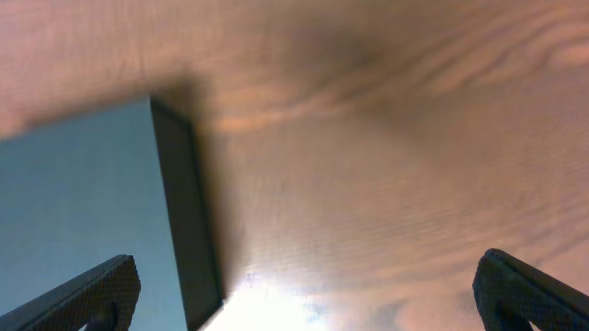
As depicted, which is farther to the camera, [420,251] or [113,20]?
[113,20]

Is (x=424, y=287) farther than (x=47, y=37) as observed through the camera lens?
No

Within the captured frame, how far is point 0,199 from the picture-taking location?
248 millimetres

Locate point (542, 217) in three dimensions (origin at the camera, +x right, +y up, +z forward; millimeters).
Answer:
(216, -45, 284)

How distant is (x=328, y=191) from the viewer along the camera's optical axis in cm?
30.6

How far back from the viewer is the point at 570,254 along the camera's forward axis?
0.913 feet

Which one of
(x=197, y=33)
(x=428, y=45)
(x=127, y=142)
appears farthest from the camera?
(x=197, y=33)

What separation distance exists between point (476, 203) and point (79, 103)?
411 mm

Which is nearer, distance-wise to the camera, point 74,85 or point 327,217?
point 327,217

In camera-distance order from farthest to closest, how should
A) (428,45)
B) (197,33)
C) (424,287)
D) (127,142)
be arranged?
1. (197,33)
2. (428,45)
3. (424,287)
4. (127,142)

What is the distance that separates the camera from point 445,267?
287 millimetres

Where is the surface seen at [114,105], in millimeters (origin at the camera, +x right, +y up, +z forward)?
(-192, 64, 340)

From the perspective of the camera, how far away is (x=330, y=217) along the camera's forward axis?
0.992 feet

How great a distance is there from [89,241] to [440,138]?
1.000 feet

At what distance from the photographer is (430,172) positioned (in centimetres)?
29.8

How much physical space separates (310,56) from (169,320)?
0.852 ft

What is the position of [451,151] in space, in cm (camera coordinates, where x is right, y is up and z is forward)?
(14.4, 1.3, 29.8)

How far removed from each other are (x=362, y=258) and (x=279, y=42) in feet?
0.740

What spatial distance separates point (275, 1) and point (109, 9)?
188mm

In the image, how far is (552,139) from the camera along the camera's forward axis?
0.953 feet

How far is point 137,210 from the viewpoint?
23.6 centimetres

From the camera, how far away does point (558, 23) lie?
303 mm

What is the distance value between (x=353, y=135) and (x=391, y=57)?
8.6cm
